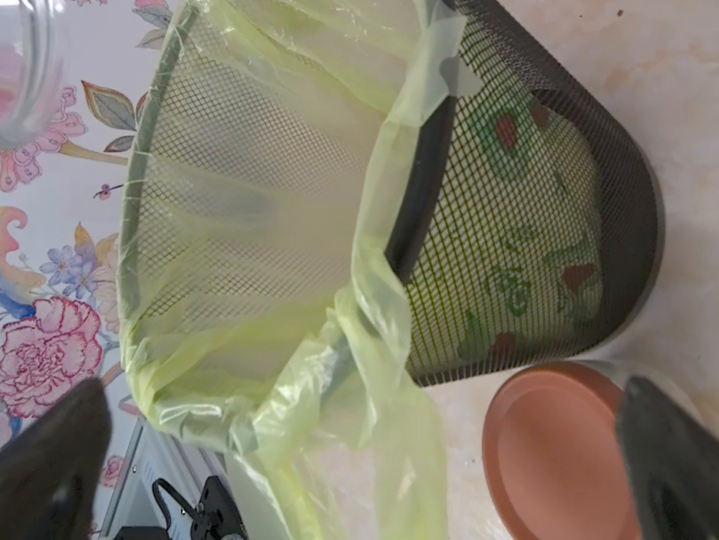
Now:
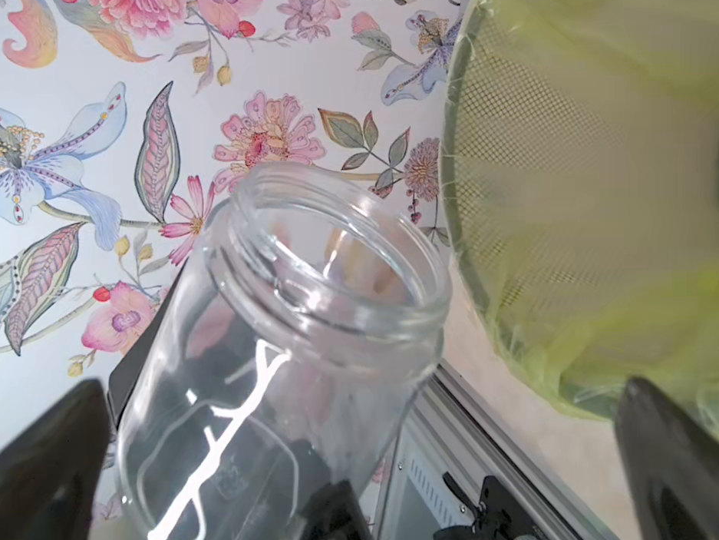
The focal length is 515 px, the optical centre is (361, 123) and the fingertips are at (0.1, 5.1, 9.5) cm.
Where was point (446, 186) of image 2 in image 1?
[132, 184]
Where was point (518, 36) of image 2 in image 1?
[230, 40]
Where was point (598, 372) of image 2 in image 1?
[204, 390]
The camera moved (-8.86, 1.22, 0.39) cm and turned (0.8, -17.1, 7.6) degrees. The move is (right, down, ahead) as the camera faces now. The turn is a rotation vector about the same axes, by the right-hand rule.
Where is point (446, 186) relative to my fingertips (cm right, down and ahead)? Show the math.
In image 1: (132, 184)
Lens distortion: small
Corrected for the turn = (132, 184) rotated by (-0.8, 17.1, -7.6) degrees = (308, 204)
Parallax in x = 308 − 446 = -138 px
Pixels from centre = 308 − 361 = -53 px
Depth = (focal length × move right − pixels from centre × move ahead) ÷ parallax = (515 × (-8.86) − (-53) × 0.39) ÷ (-138) = (-4562.9 − (-20.67)) ÷ (-138) = -4542.23 ÷ (-138) = 32.9 cm
Right of the camera ≈ 5.5 cm
Down from the camera ≈ 3.7 cm
Offset = (right, down, depth) − fingertips = (5.5, 3.7, 32.9) − (0.1, 5.1, 9.5) = (5.4, -1.4, 23.4) cm
Between the fingers? no
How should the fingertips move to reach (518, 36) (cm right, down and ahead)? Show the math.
In image 1: (230, 40)
Lens distortion: small
Corrected for the turn = (230, 40) rotated by (-0.8, 17.1, -7.6) degrees = (377, 57)
Parallax in x = 377 − 518 = -141 px
Pixels from centre = 377 − 361 = 16 px
Depth = (focal length × move right − pixels from centre × move ahead) ÷ parallax = (515 × (-8.86) − 16 × 0.39) ÷ (-141) = (-4562.9 − 6.24) ÷ (-141) = -4569.14 ÷ (-141) = 32.4 cm
Right of the camera ≈ 9.9 cm
Down from the camera ≈ -5.1 cm
Offset = (right, down, depth) − fingertips = (9.9, -5.1, 32.4) − (0.1, 5.1, 9.5) = (9.8, -10.2, 22.9) cm
Between the fingers? no
